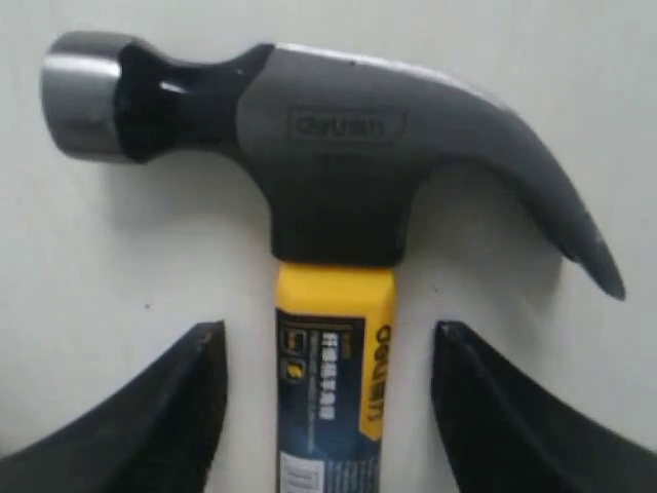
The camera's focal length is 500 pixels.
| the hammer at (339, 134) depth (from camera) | 87 mm |
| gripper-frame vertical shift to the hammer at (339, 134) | 56 mm up |
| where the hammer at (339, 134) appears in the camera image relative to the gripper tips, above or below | above |
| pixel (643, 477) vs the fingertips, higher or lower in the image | lower |
